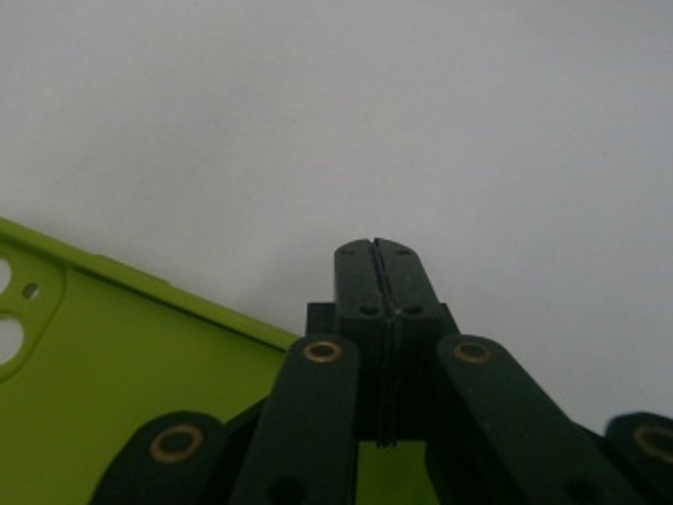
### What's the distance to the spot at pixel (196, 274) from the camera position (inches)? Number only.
4.8

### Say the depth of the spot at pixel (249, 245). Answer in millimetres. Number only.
124

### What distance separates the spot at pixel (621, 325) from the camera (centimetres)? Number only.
11.6

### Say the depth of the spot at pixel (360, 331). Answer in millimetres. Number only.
74

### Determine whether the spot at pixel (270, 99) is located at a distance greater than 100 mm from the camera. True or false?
true

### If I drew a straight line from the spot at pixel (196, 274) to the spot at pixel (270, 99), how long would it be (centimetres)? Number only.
5.9

